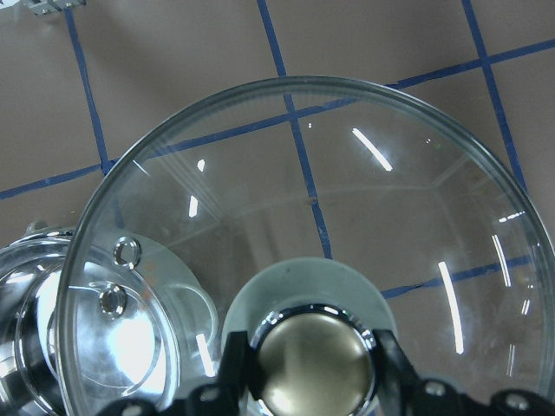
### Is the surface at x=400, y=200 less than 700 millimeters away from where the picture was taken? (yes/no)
yes

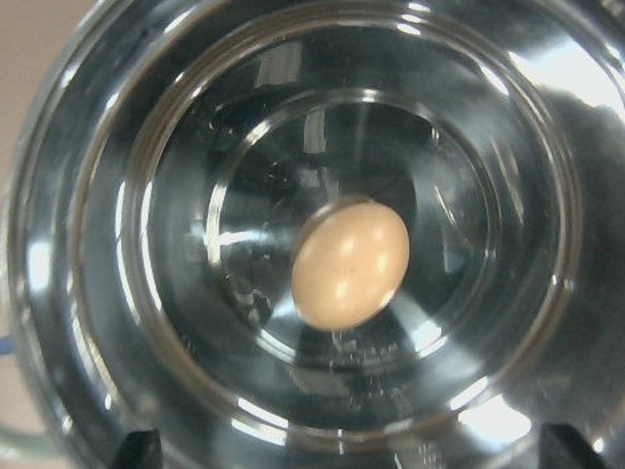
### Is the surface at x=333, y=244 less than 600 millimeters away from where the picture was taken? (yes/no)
yes

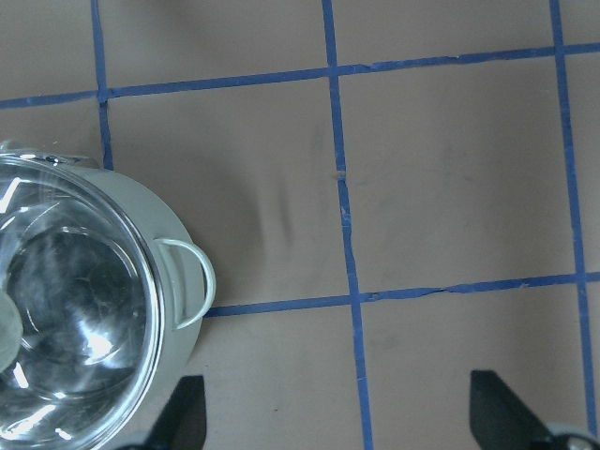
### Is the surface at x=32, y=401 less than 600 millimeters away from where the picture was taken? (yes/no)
yes

